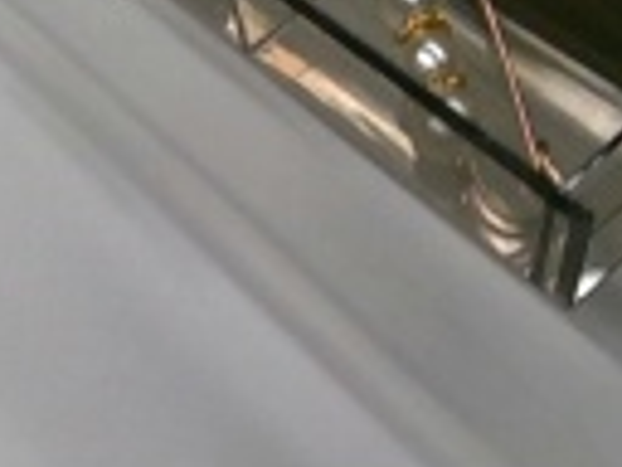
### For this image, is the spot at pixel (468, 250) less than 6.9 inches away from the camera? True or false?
False

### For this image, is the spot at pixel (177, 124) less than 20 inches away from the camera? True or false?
True

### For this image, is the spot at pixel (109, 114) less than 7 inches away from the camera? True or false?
False

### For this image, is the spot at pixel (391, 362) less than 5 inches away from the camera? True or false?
False

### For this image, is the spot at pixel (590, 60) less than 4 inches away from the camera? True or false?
False

